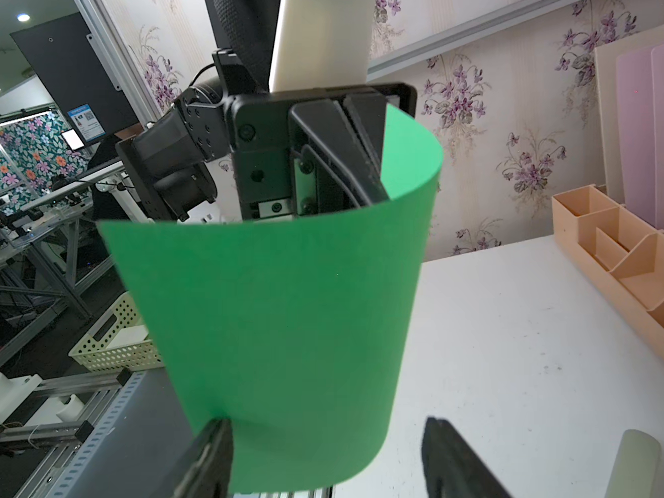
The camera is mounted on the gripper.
Prompt: Depth reading at the point at x=48, y=454?
1. 23 centimetres
2. 14 centimetres
3. 38 centimetres
4. 64 centimetres
Response: 4

Prompt: Depth reading at the point at x=34, y=397?
1. 21 centimetres
2. 79 centimetres
3. 40 centimetres
4. 11 centimetres
Response: 2

Prompt: Depth reading at the point at x=518, y=142?
1. 66 centimetres
2. 33 centimetres
Response: 1

Prompt: Depth reading at the point at x=37, y=433?
1. 113 centimetres
2. 67 centimetres
Response: 2

Prompt: Depth reading at the point at x=131, y=32?
1. 62 centimetres
2. 32 centimetres
Response: 1

Prompt: Depth reading at the point at x=581, y=312?
1. 29 centimetres
2. 52 centimetres
Response: 2

